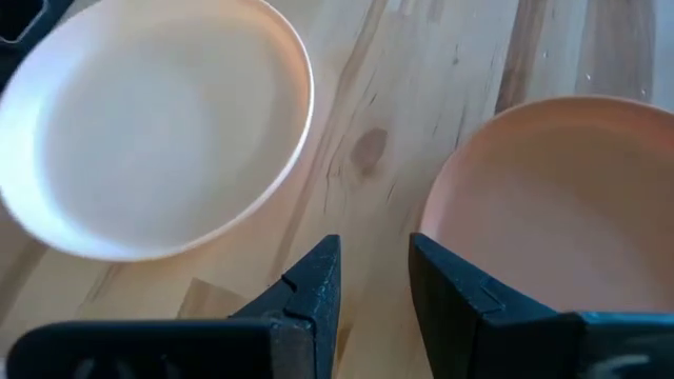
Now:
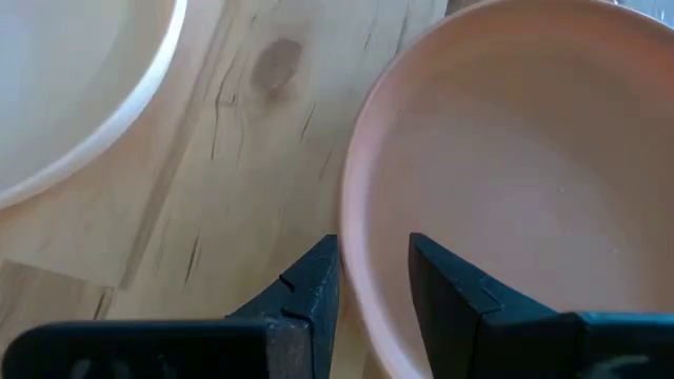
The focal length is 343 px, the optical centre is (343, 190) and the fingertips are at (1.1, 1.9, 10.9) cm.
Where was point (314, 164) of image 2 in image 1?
[396, 221]
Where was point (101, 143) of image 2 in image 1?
[261, 202]
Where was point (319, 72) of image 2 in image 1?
[400, 152]
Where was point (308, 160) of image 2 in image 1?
[391, 218]
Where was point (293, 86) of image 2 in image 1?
[381, 164]
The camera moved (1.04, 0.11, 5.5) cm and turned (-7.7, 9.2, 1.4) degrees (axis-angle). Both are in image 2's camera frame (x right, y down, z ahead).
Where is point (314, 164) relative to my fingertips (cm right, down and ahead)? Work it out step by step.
In image 1: (396, 221)
Lens distortion: small
Without the rotation = (396, 221) rotated by (7.7, -9.2, -1.4) degrees = (341, 174)
Parallax in x = 341 - 314 = 27 px
Pixels from centre = 341 - 343 = -2 px
Depth = (focal length · move right - pixels from centre · move ahead) / parallax = (343 · 1.04 - (-2) · 5.5) / 27 = (356.72 - (-11)) / 27 = 367.72 / 27 = 13.6 cm
Right of the camera = (x - centre x) · depth / focal length = (314 - 343) · 13.6 / 343 = -1.1 cm
Down from the camera = (y - centre y) · depth / focal length = (164 - 190) · 13.6 / 343 = -1.0 cm
From the fingertips = (right, down, depth) - fingertips = (-1.1, -1.0, 13.6) - (1.1, 1.9, 10.9) = (-2.2, -2.9, 2.7) cm
If I closed now, would that point be between the fingertips? no
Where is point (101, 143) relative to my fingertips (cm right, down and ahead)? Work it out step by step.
In image 1: (261, 202)
Lens distortion: small
Without the rotation = (261, 202) rotated by (7.7, -9.2, -1.4) degrees = (199, 158)
Parallax in x = 199 - 101 = 98 px
Pixels from centre = 199 - 343 = -144 px
Depth = (focal length · move right - pixels from centre · move ahead) / parallax = (343 · 1.04 - (-144) · 5.5) / 98 = (356.72 - (-792)) / 98 = 1148.72 / 98 = 11.7 cm
Right of the camera = (x - centre x) · depth / focal length = (101 - 343) · 11.7 / 343 = -8.3 cm
Down from the camera = (y - centre y) · depth / focal length = (143 - 190) · 11.7 / 343 = -1.6 cm
From the fingertips = (right, down, depth) - fingertips = (-8.3, -1.6, 11.7) - (1.1, 1.9, 10.9) = (-9.4, -3.5, 0.8) cm
If I closed now, would that point be between the fingertips? no
